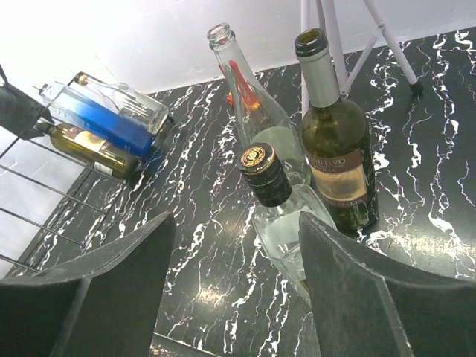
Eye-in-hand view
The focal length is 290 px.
How wide is the blue bottle at (76, 109) from the gripper's point of view in meters? Answer in a sentence.

The breadth of the blue bottle at (76, 109) is about 0.070 meters.

How wide is the black cap at (260, 166) from the gripper's point of view in meters? Answer in a sentence.

The breadth of the black cap at (260, 166) is about 0.027 meters.

At what distance from the camera does the blue bottle at (76, 109) appear in meters? Answer in a sentence.

The camera sees the blue bottle at (76, 109) at a depth of 0.730 meters.

distance from the black cap at (260, 166) to the dark wine bottle at (73, 140) in meters? Answer in a sentence.

As the crow flies, the black cap at (260, 166) to the dark wine bottle at (73, 140) is 0.651 meters.

What does the black cap at (260, 166) measure lengthwise in meters? Answer in a sentence.

The longest visible dimension of the black cap at (260, 166) is 0.053 meters.

How far away does the dark wine bottle at (73, 140) sit from the point where this was shot in meters? Answer in a sentence.

The distance from the camera to the dark wine bottle at (73, 140) is 0.696 meters.

